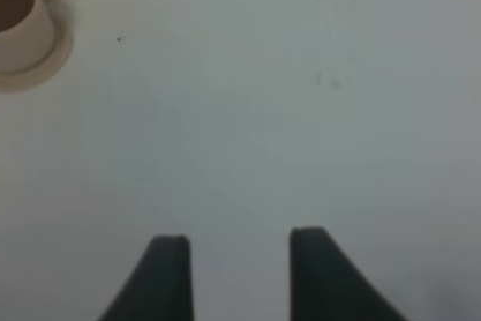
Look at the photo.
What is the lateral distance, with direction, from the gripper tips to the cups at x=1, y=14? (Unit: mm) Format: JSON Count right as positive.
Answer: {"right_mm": -129}
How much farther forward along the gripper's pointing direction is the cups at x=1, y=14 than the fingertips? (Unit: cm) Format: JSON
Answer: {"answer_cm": 34.8}
